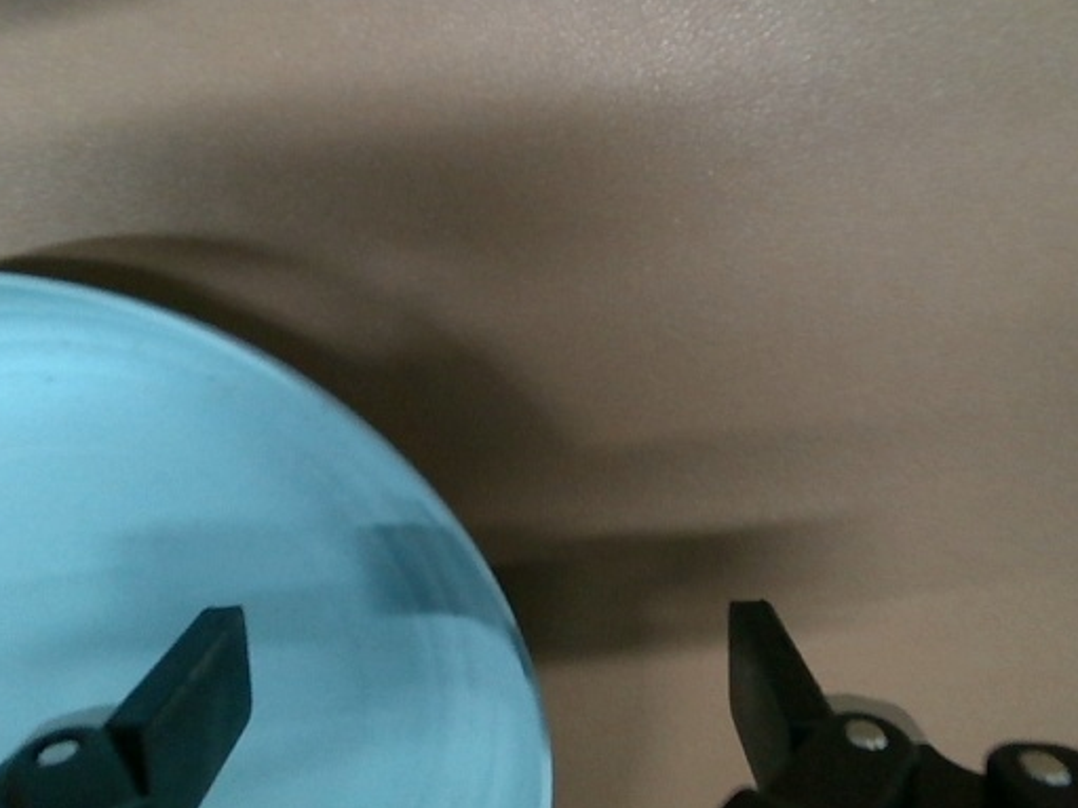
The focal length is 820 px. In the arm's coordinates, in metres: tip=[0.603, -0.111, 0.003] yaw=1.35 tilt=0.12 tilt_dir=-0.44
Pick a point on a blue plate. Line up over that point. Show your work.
Blue plate: at (91, 471)
Going straight down, the gripper lands at: (491, 614)
Error right in the picture ≈ -0.081 m
Error up in the picture ≈ 0.029 m
Picture right, in the arm's axes = (cos(yaw), sin(yaw)) = (cos(1.35), sin(1.35)) = (0.219, 0.976)
Picture up, in the arm's axes = (-sin(yaw), cos(yaw)) = (-0.976, 0.219)
Move = error right × picture right + error up × picture up = -0.081 × (0.219, 0.976) + 0.029 × (-0.976, 0.219) = (-0.046, -0.073) m
Goal = tip + move = (0.603, -0.111) + (-0.046, -0.073) = (0.557, -0.184) m
Distance to move = √((-0.046)² + (-0.073)²) = 0.086 m
Lined up before moving (within 0.02 m)? 0.086 ≥ 0.02, so no
